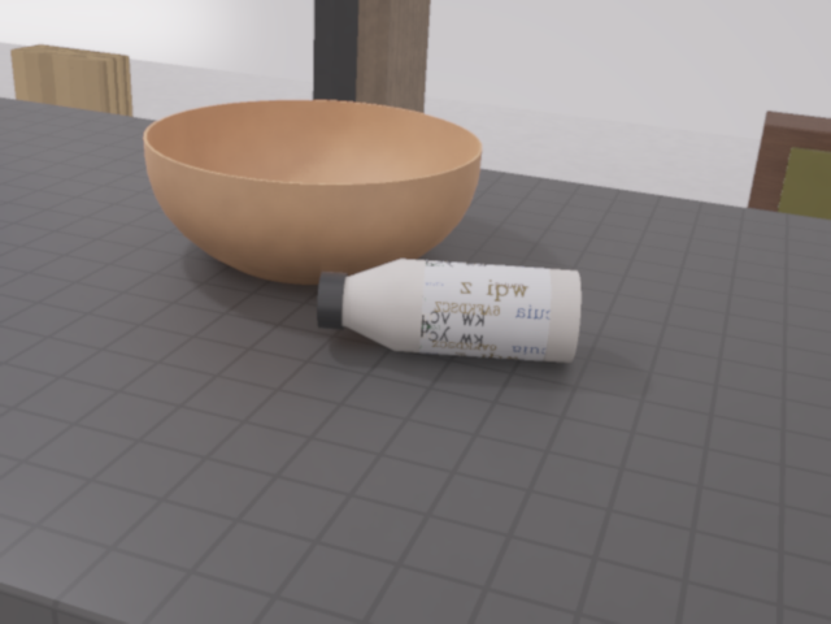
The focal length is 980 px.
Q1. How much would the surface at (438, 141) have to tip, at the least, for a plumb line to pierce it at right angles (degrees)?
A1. Around 85 deg.

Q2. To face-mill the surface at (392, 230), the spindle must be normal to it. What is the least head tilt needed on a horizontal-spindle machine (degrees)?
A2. Around 15 deg.

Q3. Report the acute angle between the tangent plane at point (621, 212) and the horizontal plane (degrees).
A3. Around 0 deg.

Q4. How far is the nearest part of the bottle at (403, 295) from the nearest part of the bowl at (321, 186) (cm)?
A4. Around 3 centimeters.

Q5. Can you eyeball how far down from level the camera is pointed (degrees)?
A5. Around 24 deg.

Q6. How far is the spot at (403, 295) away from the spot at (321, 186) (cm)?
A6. Around 8 centimeters.

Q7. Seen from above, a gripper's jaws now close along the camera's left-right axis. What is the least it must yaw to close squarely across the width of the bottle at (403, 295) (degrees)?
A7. Around 89 deg.

